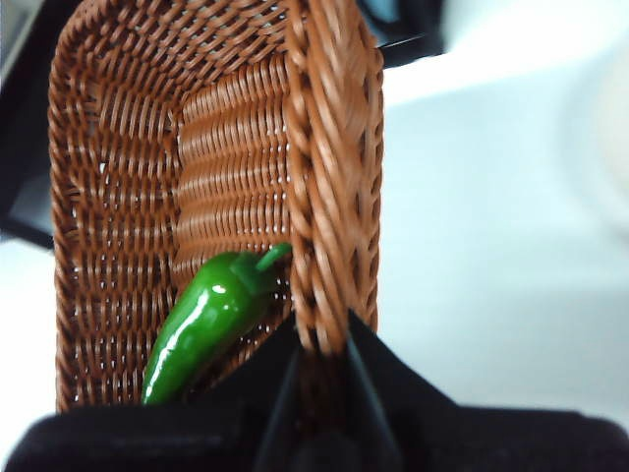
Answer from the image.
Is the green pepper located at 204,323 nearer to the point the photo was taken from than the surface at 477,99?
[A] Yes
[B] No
[A]
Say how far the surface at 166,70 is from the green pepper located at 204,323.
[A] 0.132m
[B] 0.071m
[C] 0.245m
[A]
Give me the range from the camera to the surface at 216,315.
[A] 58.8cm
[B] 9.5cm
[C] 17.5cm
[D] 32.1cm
[C]
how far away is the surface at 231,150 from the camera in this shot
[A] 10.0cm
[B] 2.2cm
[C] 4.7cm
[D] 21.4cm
[D]
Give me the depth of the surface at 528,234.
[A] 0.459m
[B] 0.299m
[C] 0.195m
[B]
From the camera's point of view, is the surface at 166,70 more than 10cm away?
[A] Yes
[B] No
[A]
